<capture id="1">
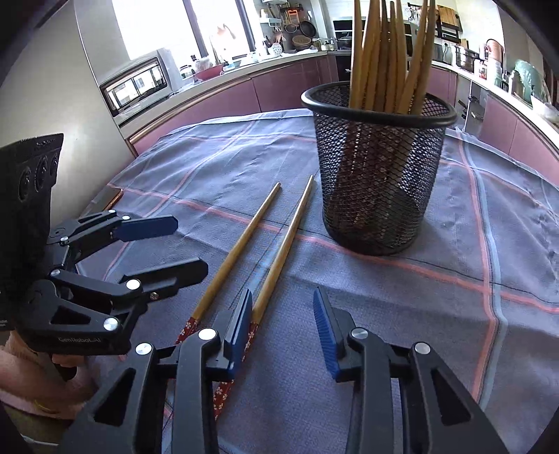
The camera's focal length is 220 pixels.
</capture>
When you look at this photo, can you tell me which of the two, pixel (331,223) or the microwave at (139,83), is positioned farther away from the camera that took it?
the microwave at (139,83)
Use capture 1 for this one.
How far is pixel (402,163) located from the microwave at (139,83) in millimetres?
roughly 993 millimeters
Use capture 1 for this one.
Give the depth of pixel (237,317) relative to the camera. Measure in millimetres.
roughly 88 millimeters
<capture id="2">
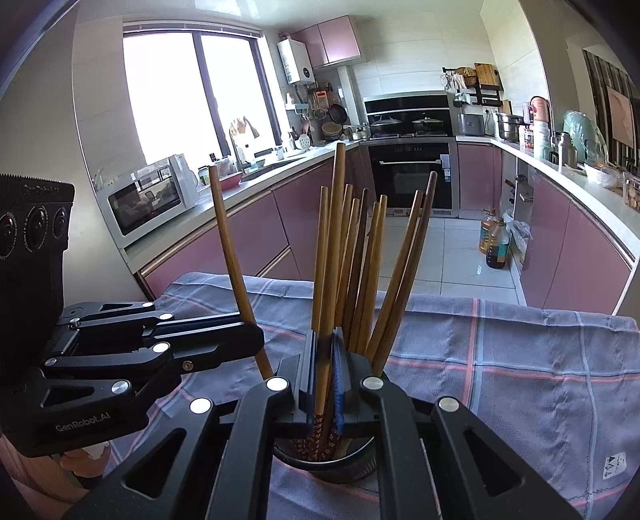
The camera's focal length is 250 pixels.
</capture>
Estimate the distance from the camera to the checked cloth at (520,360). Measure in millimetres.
roughly 192 millimeters
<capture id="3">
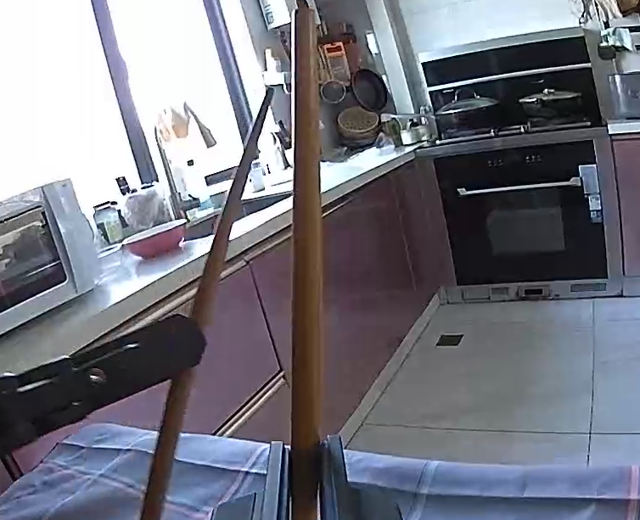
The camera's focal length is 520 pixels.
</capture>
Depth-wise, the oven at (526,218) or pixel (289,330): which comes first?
pixel (289,330)
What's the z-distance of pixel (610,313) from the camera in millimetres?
roughly 2039 millimeters
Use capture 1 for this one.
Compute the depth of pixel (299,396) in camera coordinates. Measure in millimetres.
roughly 92 millimeters
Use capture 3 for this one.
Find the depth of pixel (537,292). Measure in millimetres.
roughly 2328 millimeters
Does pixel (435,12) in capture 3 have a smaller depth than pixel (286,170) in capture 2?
no
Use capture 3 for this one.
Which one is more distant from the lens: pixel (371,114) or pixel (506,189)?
pixel (371,114)
